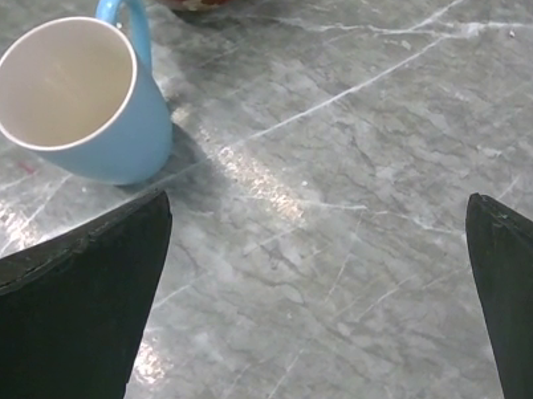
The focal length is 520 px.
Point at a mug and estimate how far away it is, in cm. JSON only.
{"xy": [77, 98], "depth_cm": 34.3}
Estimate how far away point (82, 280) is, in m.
0.100
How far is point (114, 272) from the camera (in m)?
0.114
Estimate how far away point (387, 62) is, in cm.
40.3
